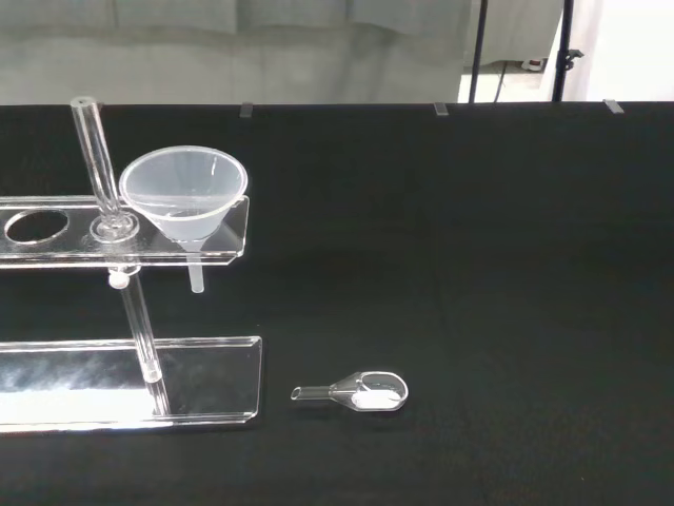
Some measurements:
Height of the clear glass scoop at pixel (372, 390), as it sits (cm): 1.7
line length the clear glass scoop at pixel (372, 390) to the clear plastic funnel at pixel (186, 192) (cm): 24.7
